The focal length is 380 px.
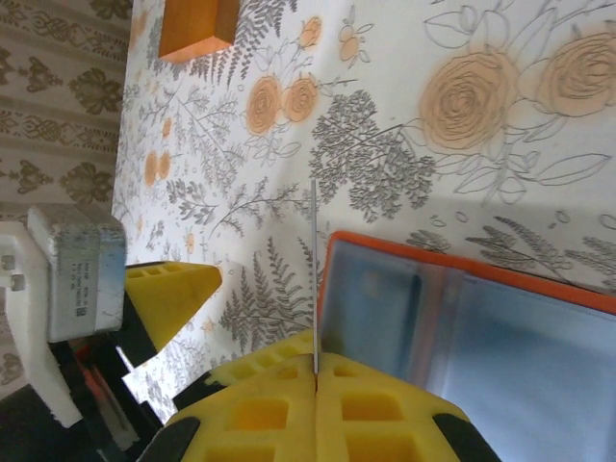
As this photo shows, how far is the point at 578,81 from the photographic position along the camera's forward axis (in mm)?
122

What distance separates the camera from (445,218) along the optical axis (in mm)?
155

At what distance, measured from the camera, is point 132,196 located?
1.514ft

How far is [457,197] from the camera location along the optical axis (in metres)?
0.15

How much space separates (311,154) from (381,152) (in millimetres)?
51

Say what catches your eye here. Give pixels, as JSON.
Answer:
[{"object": "thin credit card", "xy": [314, 261]}]

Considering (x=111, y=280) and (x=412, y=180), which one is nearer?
(x=111, y=280)

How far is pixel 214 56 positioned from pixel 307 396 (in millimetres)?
316

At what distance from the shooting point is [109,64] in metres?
0.57

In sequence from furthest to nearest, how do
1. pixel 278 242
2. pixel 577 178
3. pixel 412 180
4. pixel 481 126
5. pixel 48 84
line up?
pixel 48 84, pixel 278 242, pixel 412 180, pixel 481 126, pixel 577 178

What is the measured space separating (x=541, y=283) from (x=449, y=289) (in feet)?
0.10

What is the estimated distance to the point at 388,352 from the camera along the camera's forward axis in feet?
0.53

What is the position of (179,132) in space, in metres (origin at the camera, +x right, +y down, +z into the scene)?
(-0.128, -0.095, 0.364)

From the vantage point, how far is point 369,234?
0.18 metres

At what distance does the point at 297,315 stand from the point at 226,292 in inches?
3.25

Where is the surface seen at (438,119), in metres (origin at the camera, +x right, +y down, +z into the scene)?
(0.054, -0.047, 0.159)

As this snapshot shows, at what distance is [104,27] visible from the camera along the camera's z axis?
1.832ft

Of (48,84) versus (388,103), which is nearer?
(388,103)
